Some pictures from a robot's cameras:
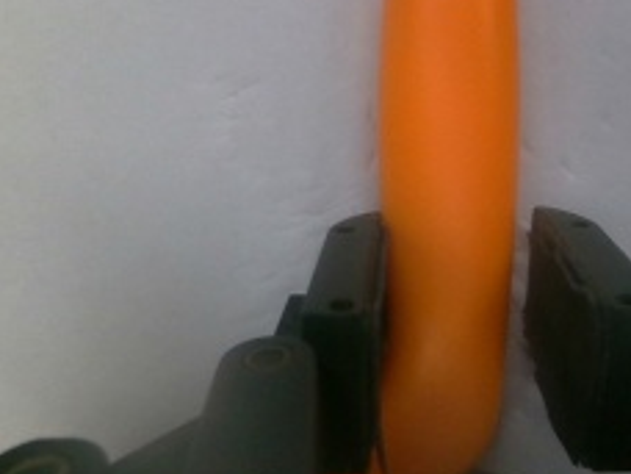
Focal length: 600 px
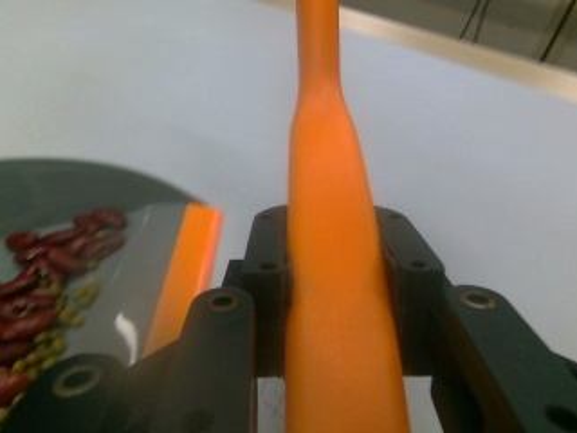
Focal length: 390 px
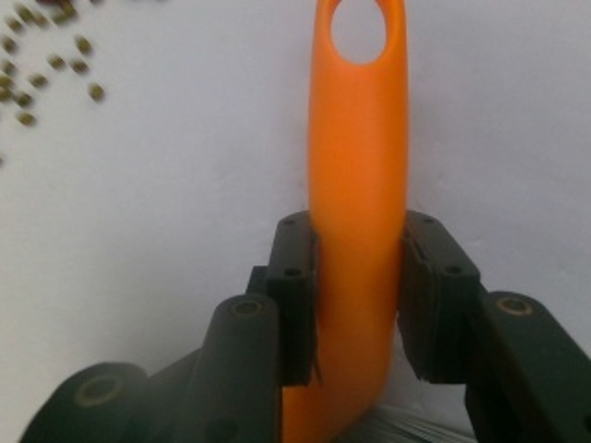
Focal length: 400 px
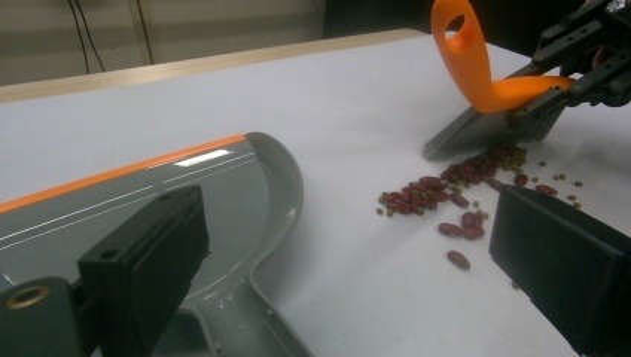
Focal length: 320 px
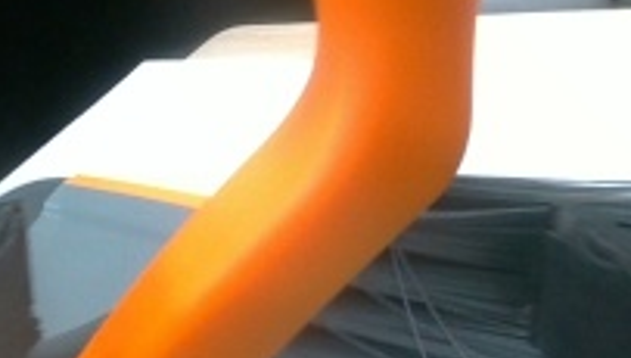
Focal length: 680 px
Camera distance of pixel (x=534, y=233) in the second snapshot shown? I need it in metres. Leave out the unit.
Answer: 0.191
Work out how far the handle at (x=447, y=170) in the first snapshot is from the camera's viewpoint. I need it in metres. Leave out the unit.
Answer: 0.087
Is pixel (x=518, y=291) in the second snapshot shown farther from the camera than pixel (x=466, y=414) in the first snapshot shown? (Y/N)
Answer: Y
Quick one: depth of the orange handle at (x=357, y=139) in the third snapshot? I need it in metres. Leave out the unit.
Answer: 0.084
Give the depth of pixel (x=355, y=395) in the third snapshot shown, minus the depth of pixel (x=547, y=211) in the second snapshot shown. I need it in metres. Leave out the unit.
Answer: -0.116
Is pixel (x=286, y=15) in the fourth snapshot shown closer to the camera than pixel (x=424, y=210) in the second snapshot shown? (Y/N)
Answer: N
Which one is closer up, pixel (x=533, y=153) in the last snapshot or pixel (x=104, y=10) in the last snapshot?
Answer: pixel (x=533, y=153) in the last snapshot
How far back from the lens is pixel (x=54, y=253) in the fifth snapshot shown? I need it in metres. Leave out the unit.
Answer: 0.374
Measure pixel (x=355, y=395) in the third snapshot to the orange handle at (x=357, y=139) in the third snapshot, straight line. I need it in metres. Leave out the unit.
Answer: 0.055
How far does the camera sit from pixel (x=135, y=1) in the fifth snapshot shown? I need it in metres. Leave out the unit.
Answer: 1.353
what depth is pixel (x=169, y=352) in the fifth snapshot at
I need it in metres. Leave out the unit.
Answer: 0.071
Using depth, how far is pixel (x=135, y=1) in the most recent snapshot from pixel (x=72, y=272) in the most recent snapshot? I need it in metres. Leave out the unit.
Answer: 1.108
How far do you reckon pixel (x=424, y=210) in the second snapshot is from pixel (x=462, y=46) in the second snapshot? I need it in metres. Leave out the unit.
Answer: 0.268
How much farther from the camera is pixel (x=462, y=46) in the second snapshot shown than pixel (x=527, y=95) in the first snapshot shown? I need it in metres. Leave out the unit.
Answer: 0.273
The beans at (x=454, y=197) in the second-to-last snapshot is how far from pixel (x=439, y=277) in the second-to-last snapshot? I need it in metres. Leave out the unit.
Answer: 0.077
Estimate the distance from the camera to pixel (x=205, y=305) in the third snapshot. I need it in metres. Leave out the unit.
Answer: 0.125
